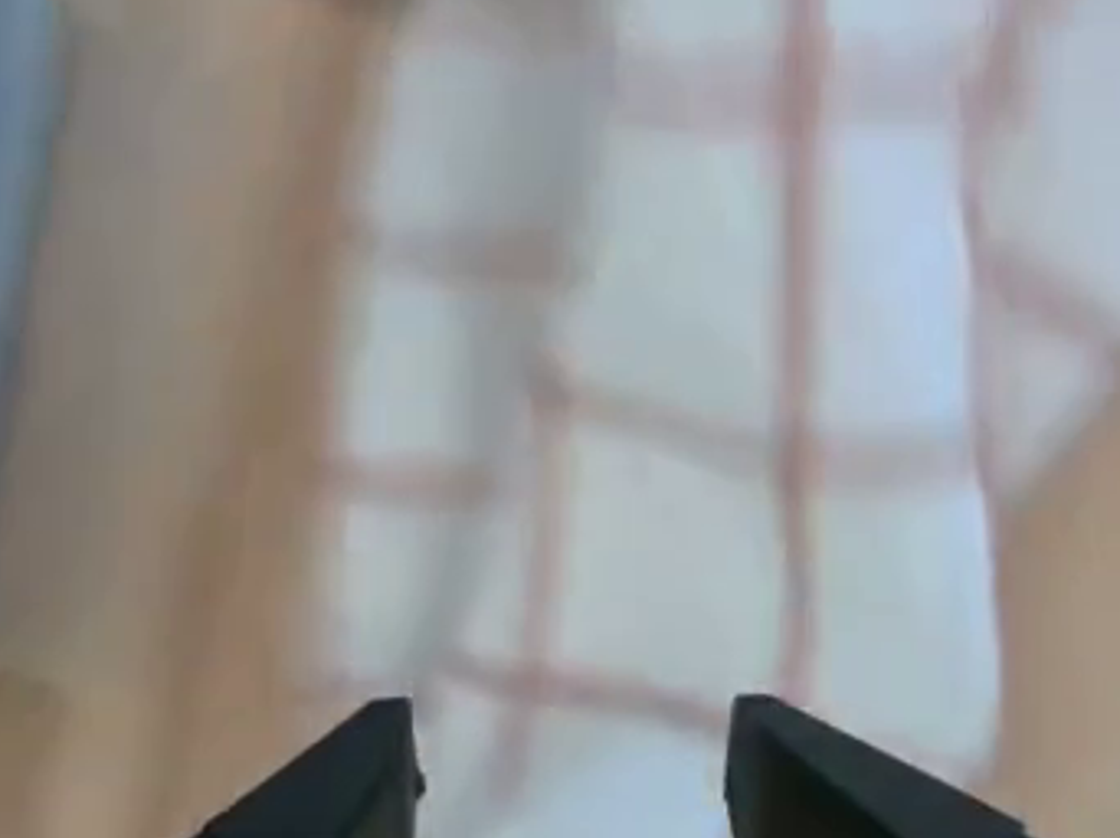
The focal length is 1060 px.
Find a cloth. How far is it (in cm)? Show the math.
Location: (784, 220)
Endpoints: (357, 263), (995, 561)
Span in pixels = √((995 − 357)² + (561 − 263)²) = 704 px
True span ≈ 16.8 cm
Depth = focal length × true span ÷ span in pixels = 1060 × 16.8 ÷ 704 = 25.3 cm
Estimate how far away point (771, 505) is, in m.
0.240
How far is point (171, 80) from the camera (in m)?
0.298
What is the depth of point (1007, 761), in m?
0.223
